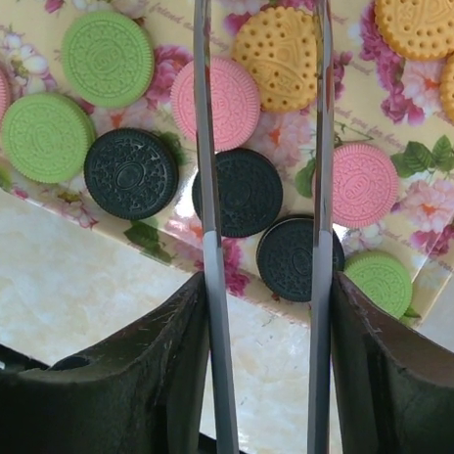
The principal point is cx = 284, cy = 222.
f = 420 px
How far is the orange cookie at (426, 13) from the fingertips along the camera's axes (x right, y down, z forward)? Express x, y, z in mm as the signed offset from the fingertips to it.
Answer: (71, -119, 50)
